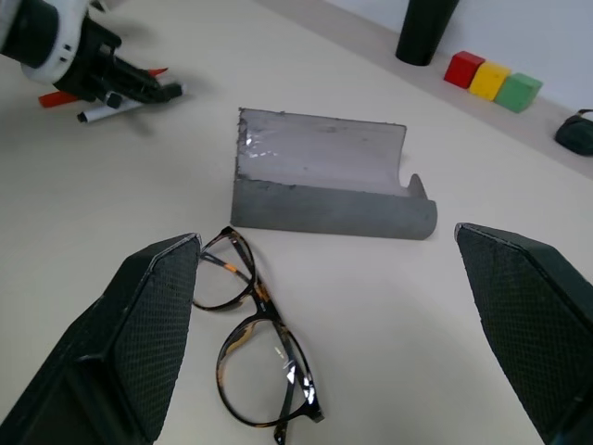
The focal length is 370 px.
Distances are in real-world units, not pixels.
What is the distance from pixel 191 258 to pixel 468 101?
53.7cm

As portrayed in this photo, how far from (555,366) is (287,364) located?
0.481 ft

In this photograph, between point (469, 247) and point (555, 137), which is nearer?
point (469, 247)

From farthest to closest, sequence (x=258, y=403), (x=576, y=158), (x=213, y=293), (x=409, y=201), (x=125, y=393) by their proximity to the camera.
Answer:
(x=576, y=158) > (x=409, y=201) > (x=213, y=293) > (x=258, y=403) > (x=125, y=393)

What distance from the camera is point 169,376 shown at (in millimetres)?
77

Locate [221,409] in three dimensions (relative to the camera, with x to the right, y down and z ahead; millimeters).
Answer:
(-33, 89, 173)

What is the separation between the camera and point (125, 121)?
0.33 m

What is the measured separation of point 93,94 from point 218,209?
0.16m

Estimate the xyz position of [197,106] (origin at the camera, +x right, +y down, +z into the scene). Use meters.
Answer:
(-0.095, -0.119, 0.374)

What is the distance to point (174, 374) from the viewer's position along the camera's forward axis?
0.08 metres

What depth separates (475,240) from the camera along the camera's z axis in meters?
0.09

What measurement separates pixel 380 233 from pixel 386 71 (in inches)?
14.30

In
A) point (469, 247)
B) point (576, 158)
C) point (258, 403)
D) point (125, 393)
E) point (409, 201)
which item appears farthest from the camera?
point (576, 158)

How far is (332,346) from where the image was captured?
0.20 m

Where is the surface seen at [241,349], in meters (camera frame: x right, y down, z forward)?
(-0.026, 0.069, 0.195)

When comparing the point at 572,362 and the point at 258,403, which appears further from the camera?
the point at 258,403

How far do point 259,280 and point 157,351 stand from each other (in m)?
0.16

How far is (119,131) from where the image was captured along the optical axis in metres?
0.32

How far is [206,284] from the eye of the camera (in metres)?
0.22

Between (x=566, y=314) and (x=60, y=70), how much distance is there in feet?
1.10

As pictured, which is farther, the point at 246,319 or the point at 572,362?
the point at 246,319

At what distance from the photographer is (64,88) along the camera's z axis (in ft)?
0.97

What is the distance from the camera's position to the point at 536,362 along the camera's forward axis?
0.07 metres
